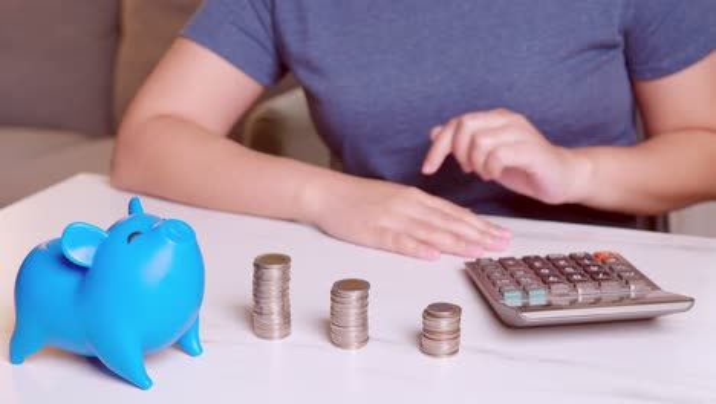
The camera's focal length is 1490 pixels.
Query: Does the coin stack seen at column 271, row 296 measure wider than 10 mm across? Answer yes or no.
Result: Yes
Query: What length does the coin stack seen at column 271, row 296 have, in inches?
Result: 2.0
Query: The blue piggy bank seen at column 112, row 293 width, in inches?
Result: 4.3
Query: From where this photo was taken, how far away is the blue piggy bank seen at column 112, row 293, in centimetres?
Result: 83.8
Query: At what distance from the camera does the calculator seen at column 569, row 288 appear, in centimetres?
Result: 92.5
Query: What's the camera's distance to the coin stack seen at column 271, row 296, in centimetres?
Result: 90.6
